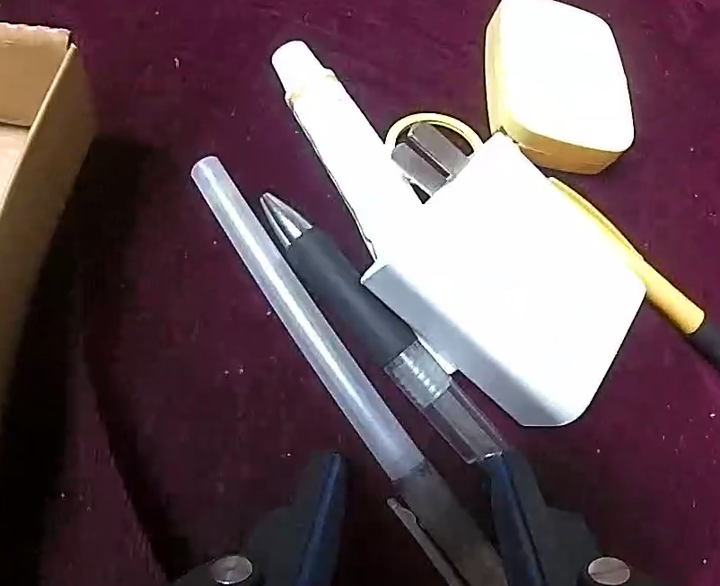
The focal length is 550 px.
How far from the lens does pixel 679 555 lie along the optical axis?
13.0 centimetres

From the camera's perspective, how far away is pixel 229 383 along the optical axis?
12.8 centimetres

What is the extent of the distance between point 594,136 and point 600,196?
0.02 meters

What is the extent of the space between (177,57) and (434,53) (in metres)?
0.09

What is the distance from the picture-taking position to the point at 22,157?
94mm

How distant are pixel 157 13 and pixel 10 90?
0.216 feet

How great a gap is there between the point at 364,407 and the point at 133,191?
8.4 centimetres

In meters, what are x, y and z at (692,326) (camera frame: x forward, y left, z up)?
(0.149, -0.103, -0.010)

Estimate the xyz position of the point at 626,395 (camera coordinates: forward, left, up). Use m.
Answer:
(0.144, -0.077, -0.029)

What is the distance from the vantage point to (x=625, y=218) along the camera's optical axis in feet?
0.54

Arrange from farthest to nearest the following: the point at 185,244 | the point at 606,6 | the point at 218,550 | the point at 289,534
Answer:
the point at 606,6, the point at 185,244, the point at 218,550, the point at 289,534

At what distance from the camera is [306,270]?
13.3 centimetres

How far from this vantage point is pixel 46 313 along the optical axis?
0.12 meters

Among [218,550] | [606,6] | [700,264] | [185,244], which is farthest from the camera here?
[606,6]

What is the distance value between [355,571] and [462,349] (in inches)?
2.28

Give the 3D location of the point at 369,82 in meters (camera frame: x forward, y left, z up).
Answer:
(0.165, -0.002, 0.066)

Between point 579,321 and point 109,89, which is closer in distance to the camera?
point 579,321

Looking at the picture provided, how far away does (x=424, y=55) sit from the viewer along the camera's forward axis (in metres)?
0.17

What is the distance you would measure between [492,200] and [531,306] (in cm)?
2.4

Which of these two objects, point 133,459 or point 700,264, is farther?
point 700,264

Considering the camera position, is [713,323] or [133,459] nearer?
[133,459]

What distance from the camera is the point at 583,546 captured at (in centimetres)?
7.9

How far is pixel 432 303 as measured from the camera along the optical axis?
0.11 metres
